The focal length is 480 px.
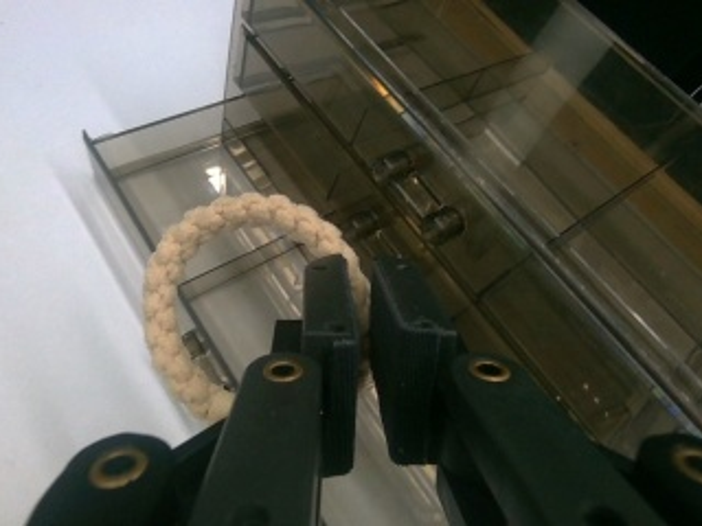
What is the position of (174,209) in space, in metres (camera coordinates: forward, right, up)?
(0.220, -0.084, 0.026)

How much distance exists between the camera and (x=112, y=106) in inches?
9.53

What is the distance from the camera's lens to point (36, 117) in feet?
0.73

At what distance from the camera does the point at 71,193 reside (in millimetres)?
209

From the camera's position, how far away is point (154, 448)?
0.186ft

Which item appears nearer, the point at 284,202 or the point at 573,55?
the point at 284,202

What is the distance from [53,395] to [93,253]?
0.205 ft

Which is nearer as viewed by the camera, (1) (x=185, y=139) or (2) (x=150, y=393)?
(2) (x=150, y=393)

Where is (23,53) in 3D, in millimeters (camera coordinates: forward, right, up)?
(240, -177, 113)

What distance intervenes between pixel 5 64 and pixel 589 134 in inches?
11.50

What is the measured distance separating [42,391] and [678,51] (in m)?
1.74

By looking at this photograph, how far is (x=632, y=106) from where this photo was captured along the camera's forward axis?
0.710 ft

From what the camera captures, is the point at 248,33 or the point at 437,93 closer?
the point at 248,33

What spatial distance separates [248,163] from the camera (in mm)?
240

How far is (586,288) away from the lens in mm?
130

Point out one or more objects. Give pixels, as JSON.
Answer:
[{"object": "ring", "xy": [205, 296]}]

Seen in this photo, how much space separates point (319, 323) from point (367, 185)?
0.372 feet

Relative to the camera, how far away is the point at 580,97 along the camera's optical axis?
0.745ft
